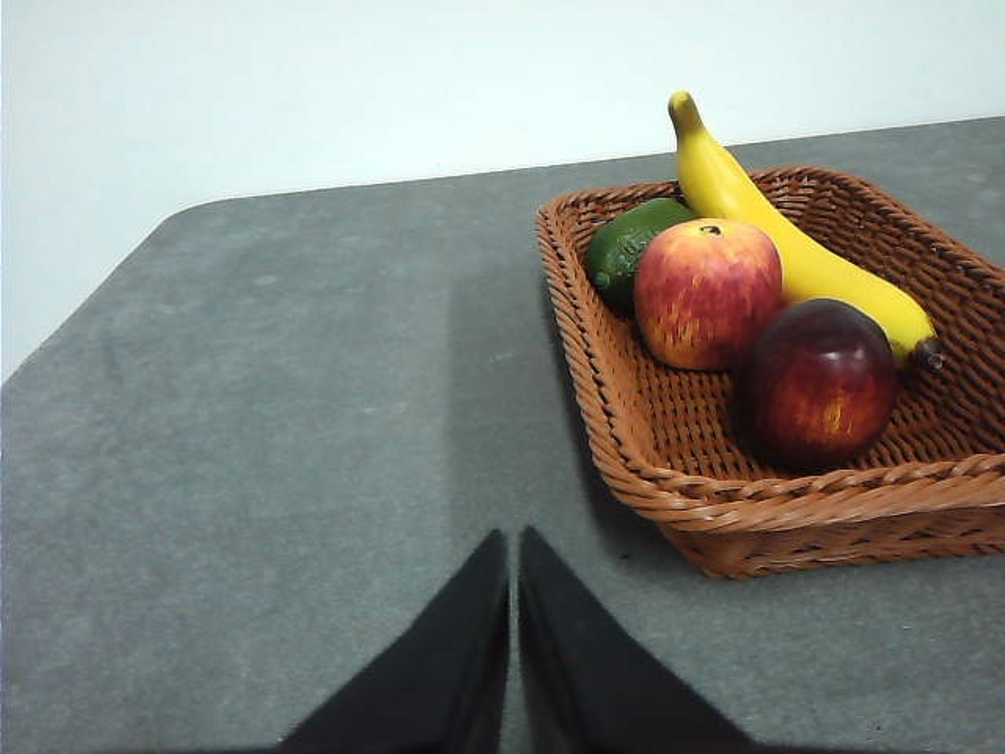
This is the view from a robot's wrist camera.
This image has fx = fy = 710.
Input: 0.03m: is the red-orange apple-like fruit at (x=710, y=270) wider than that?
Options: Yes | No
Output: Yes
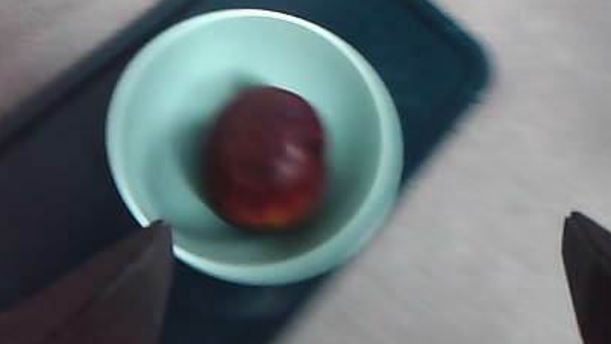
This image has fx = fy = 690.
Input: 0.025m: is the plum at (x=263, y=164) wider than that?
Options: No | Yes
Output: Yes
